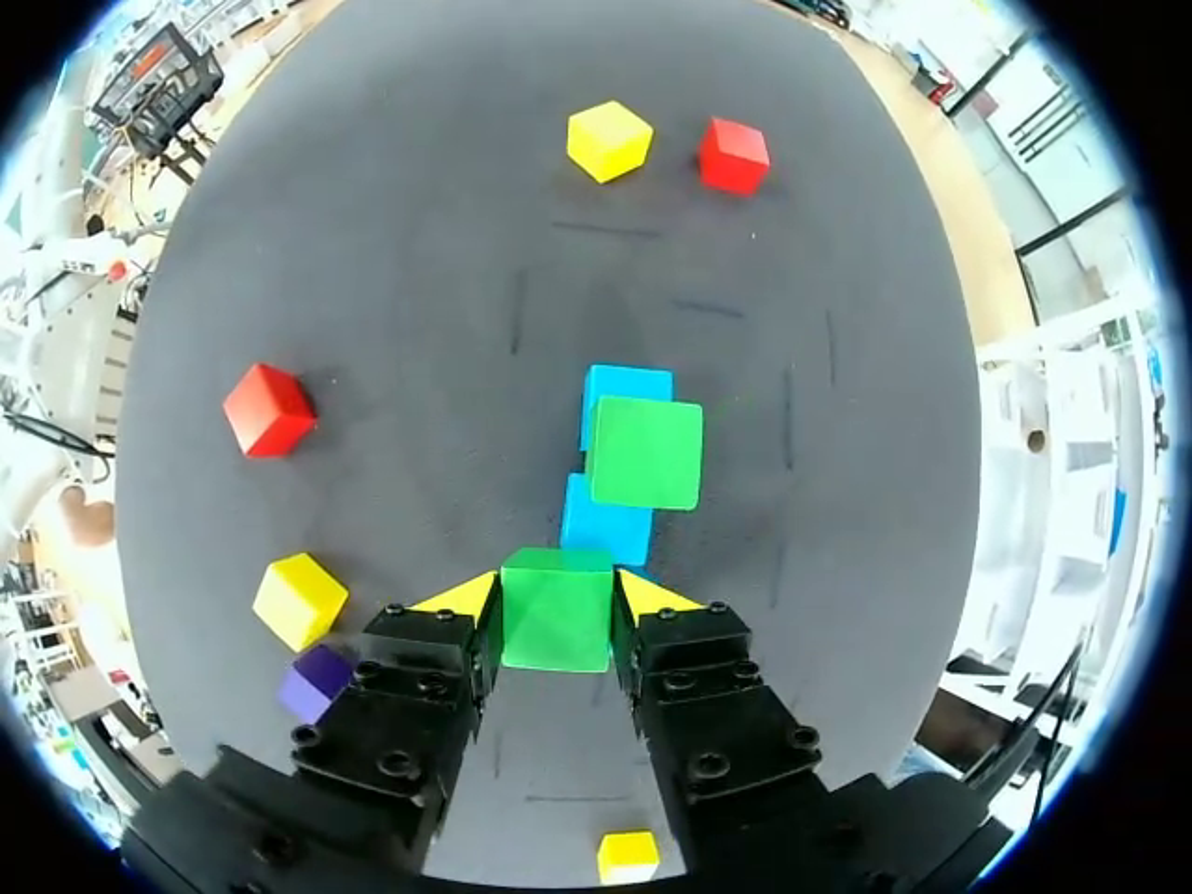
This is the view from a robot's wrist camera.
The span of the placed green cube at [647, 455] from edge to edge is 3.1 cm.
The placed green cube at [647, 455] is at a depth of 10.4 cm.
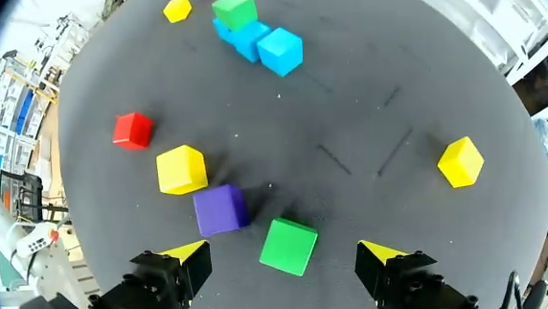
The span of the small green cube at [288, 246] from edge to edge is 2.9 cm.
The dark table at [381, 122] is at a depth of 15.9 cm.
